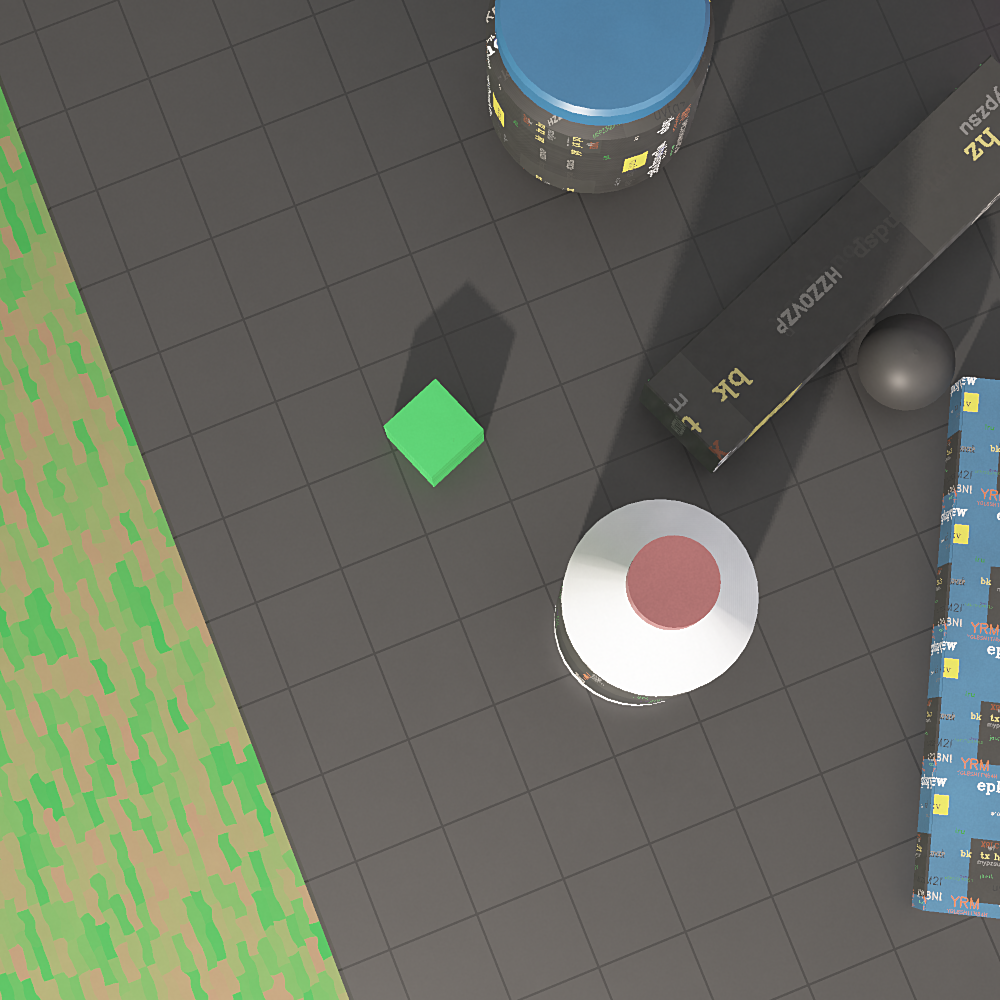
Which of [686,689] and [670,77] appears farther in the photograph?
[670,77]

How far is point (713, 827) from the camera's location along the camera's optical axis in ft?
2.702

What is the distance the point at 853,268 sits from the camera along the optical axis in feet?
2.673

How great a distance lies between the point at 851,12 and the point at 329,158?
0.767ft

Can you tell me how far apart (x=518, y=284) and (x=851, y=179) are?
149 millimetres

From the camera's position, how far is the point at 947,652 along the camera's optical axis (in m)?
0.810

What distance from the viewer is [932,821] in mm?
801

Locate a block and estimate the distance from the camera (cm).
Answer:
(434, 432), 81.6 cm

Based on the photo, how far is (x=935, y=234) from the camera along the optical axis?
81.7 centimetres

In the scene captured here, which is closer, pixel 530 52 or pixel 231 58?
pixel 530 52

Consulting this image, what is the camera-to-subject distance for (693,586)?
0.649 metres

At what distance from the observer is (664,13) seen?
2.513 ft

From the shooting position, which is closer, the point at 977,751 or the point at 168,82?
the point at 977,751

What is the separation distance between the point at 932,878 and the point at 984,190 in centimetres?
27.8

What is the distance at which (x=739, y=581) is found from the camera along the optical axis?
692 millimetres

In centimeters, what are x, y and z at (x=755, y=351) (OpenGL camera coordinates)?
(10.3, 6.0, -81.0)

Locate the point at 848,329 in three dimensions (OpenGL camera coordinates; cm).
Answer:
(14.1, 6.9, -81.2)

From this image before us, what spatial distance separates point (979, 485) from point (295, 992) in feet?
3.344
